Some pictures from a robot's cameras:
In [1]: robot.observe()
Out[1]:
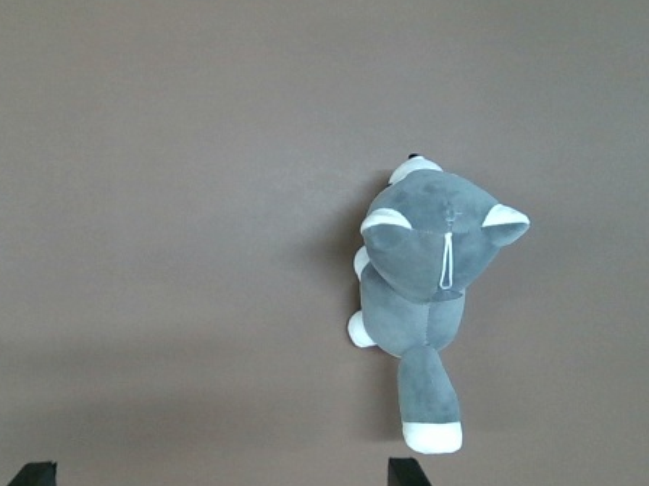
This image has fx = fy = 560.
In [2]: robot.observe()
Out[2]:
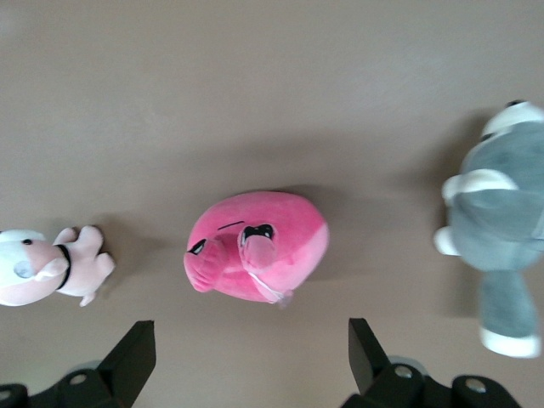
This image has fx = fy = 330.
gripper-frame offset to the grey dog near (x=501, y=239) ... right: 25.1 centimeters; up: 0.4 centimeters; forward: 17.7 centimeters
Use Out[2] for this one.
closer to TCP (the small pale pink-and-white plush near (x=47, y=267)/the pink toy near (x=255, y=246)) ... the pink toy
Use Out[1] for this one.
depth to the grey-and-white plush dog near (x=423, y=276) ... 47.5 centimeters
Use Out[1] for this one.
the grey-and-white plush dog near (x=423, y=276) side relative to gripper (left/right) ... right
